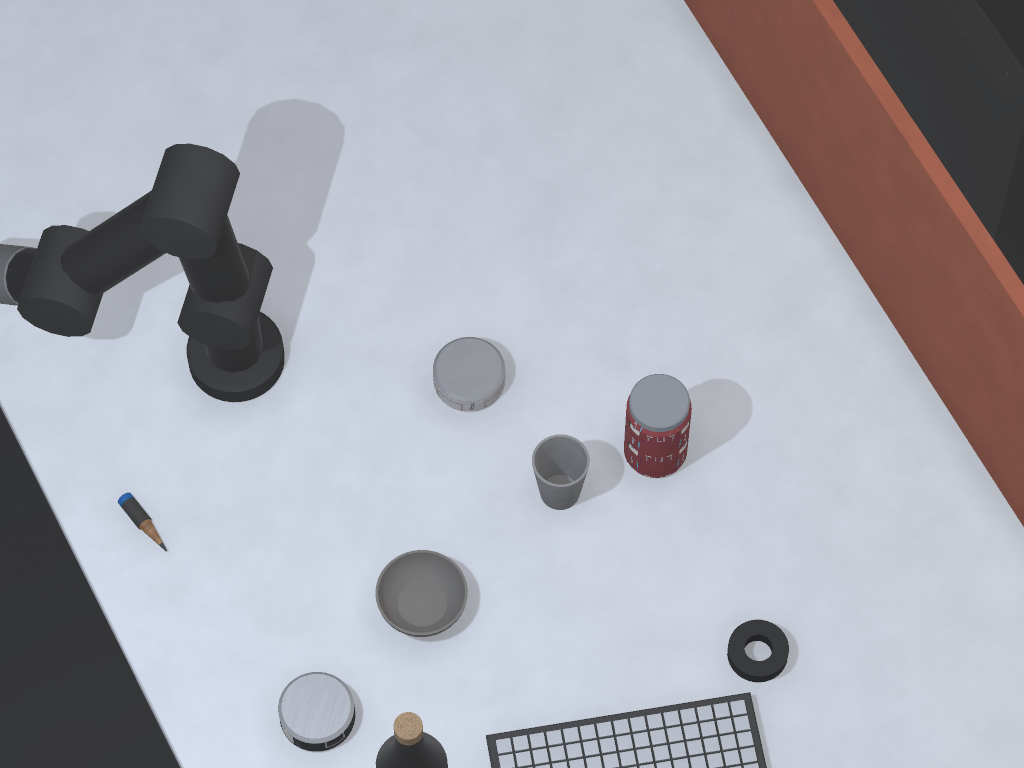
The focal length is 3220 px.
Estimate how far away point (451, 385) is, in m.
3.76
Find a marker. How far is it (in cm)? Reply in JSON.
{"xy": [139, 517], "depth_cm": 370.7}
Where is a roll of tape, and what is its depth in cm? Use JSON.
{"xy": [763, 635], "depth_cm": 363.8}
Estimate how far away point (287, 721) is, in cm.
357.7
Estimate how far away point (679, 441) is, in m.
3.67
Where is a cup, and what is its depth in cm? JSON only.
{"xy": [560, 470], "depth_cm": 373.7}
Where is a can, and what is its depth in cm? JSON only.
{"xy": [316, 711], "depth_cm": 358.2}
